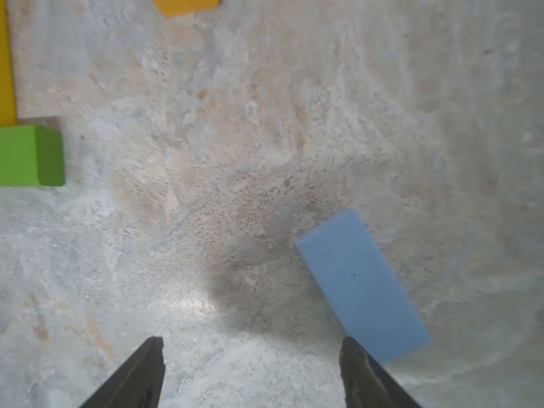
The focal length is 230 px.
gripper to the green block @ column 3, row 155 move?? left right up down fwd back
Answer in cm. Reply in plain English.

Approximately 13.5 cm to the left, 6.0 cm up and 6.2 cm forward.

